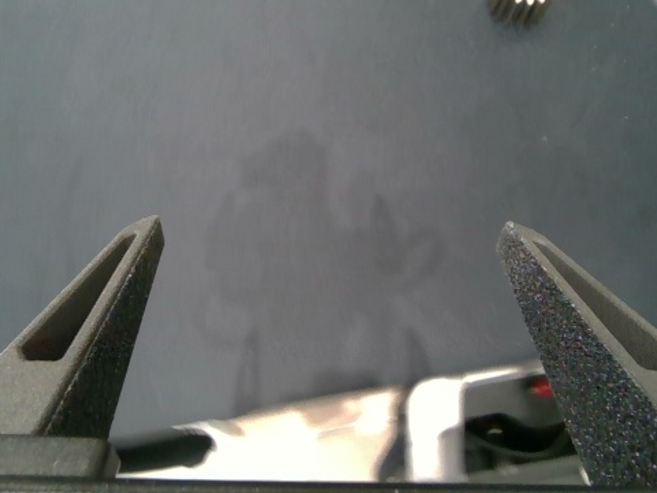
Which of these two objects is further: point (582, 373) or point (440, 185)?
point (440, 185)

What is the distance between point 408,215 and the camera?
0.315m

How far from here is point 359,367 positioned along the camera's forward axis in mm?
292

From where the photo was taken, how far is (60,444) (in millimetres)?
59

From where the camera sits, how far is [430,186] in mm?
319

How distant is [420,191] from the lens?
31.9cm

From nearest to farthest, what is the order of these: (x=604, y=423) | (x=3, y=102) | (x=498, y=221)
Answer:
(x=604, y=423) → (x=498, y=221) → (x=3, y=102)

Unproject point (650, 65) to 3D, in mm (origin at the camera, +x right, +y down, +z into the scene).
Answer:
(233, -132, 340)

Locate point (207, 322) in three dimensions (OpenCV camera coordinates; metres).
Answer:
(-0.083, 0.052, 0.298)

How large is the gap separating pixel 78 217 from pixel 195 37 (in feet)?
0.555

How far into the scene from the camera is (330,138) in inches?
12.90

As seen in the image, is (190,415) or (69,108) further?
(69,108)

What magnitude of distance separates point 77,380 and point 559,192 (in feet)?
1.065

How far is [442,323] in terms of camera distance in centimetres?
29.9

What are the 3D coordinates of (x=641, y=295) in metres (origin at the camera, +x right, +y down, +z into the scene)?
(0.203, 0.032, 0.304)

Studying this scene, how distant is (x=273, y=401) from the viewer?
287 millimetres

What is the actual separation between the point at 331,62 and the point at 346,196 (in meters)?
0.110

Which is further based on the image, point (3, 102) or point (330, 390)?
point (3, 102)

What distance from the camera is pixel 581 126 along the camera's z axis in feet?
1.081

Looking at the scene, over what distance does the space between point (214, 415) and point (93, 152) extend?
8.43 inches

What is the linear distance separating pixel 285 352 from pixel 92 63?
10.87 inches

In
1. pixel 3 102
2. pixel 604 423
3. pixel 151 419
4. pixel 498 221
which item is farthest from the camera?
pixel 3 102

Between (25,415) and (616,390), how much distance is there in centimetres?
9.9
